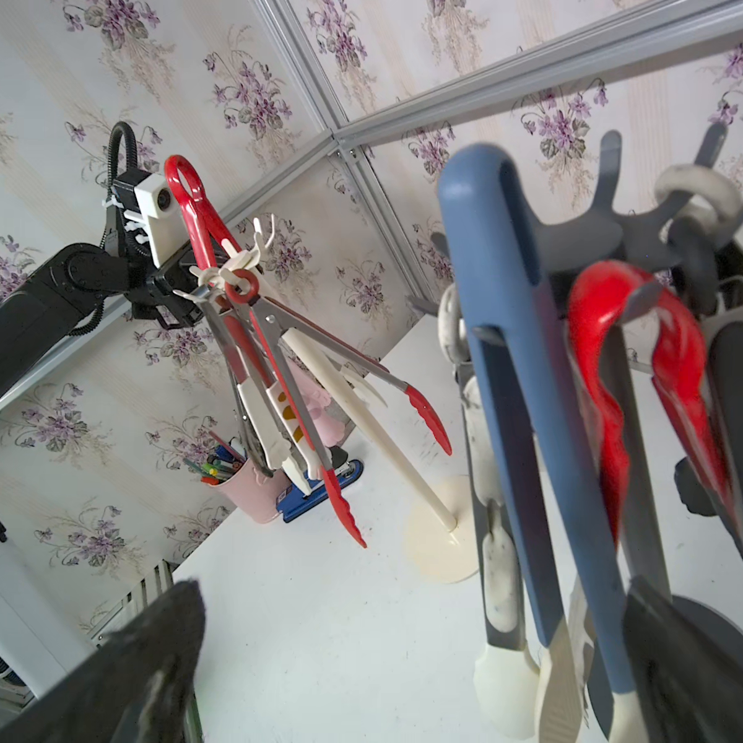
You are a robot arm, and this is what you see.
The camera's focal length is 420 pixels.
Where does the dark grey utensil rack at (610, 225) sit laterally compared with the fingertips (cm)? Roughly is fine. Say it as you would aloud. right: six centimetres
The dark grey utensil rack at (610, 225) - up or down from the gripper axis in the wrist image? up
